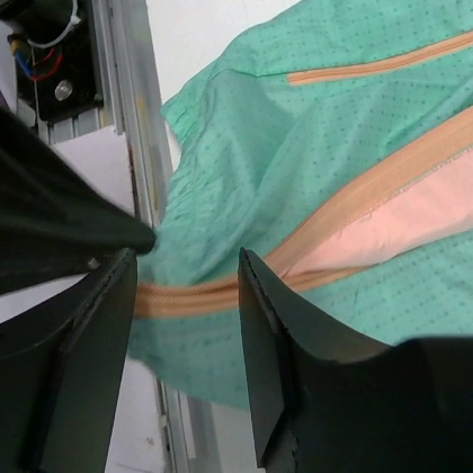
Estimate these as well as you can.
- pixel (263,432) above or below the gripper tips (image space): below
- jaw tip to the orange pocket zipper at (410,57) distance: 25 centimeters
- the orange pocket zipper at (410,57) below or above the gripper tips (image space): above
